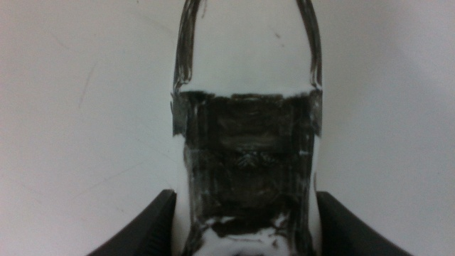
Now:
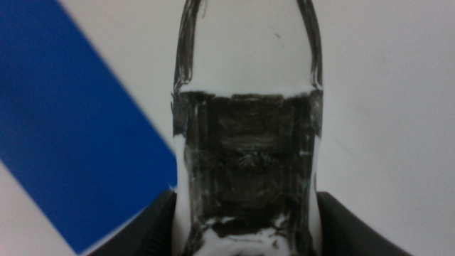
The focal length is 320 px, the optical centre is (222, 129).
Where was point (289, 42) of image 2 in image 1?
moved
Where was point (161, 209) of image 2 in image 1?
on the gripper
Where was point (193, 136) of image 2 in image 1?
on the gripper
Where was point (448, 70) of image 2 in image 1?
out of view
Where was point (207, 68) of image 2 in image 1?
moved
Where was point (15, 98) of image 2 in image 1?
out of view
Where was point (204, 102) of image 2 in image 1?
moved
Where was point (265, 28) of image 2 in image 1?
moved
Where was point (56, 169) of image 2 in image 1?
out of view
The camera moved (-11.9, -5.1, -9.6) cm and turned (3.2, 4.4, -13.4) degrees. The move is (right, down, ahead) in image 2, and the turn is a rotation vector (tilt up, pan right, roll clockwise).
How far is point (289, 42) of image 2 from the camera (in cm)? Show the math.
In image 1: it moved, so can't triangulate
Depth ~ 8.9 cm
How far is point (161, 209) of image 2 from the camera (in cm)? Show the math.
In image 1: it moves with the camera, so can't triangulate
Depth ~ 9.8 cm
